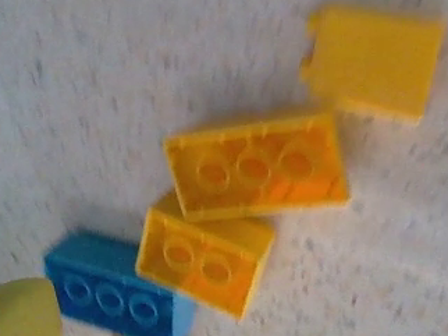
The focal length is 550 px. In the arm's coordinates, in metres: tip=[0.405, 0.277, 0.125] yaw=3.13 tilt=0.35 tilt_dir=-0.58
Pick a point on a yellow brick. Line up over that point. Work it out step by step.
Yellow brick: at (274, 162)
Going straight down, the gripper lands at: (357, 116)
Gap right in the picture ≈ -0.025 m
Gap up in the picture ≈ -0.012 m
Picture right, in the arm's axes = (cos(yaw), sin(yaw)) = (cos(3.13), sin(3.13)) = (-1.000, 0.012)
Picture up, in the arm's axes = (-sin(yaw), cos(yaw)) = (-0.012, -1.000)
Move = gap right × picture right + gap up × picture up = -0.025 × (-1.000, 0.012) + (-0.012) × (-0.012, -1.000) = (0.025, 0.012) m
New position = tip + move = (0.405, 0.277) + (0.025, 0.012) = (0.430, 0.289) m
Distance to move = √(0.025² + 0.012²) = 0.028 m
Lined up before the move (within 0.02 m)? 0.028 ≥ 0.02, so no
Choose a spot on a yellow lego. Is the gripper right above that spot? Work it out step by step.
Yellow lego: at (212, 262)
Going straight down, the gripper lands at: (357, 116)
Gap right in the picture ≈ -0.050 m
Gap up in the picture ≈ -0.058 m
Picture right, in the arm's axes = (cos(yaw), sin(yaw)) = (cos(3.13), sin(3.13)) = (-1.000, 0.012)
Picture up, in the arm's axes = (-sin(yaw), cos(yaw)) = (-0.012, -1.000)
Move = gap right × picture right + gap up × picture up = -0.050 × (-1.000, 0.012) + (-0.058) × (-0.012, -1.000) = (0.051, 0.057) m
New position = tip + move = (0.405, 0.277) + (0.051, 0.057) = (0.456, 0.334) m
Distance to move = √(0.051² + 0.057²) = 0.076 m
Lined up (within 0.02 m)? 0.076 ≥ 0.02, so no
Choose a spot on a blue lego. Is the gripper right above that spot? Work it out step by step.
Blue lego: at (100, 292)
Going straight down, the gripper lands at: (357, 116)
Gap right in the picture ≈ -0.103 m
Gap up in the picture ≈ -0.081 m
Picture right, in the arm's axes = (cos(yaw), sin(yaw)) = (cos(3.13), sin(3.13)) = (-1.000, 0.012)
Picture up, in the arm's axes = (-sin(yaw), cos(yaw)) = (-0.012, -1.000)
Move = gap right × picture right + gap up × picture up = -0.103 × (-1.000, 0.012) + (-0.081) × (-0.012, -1.000) = (0.104, 0.080) m
New position = tip + move = (0.405, 0.277) + (0.104, 0.080) = (0.509, 0.357) m
Distance to move = √(0.104² + 0.080²) = 0.131 m
Lined up (within 0.02 m)? 0.131 ≥ 0.02, so no
